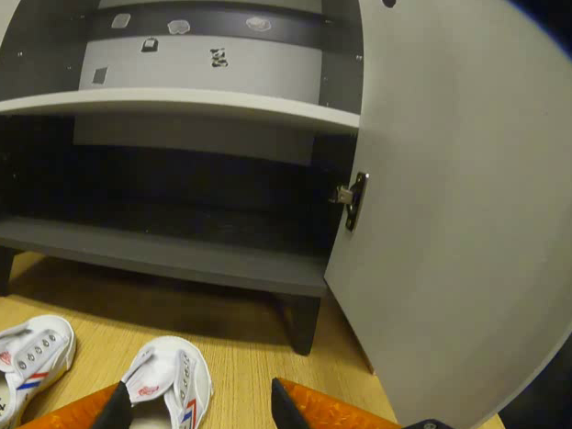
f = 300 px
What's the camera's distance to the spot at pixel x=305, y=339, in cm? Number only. 35.2
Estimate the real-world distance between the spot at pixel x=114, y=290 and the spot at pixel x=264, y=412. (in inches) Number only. 12.2
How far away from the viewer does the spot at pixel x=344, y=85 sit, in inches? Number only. 16.3
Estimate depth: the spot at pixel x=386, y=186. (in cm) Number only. 23.3
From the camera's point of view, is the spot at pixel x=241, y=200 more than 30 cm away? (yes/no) yes
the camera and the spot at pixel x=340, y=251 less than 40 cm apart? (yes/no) yes
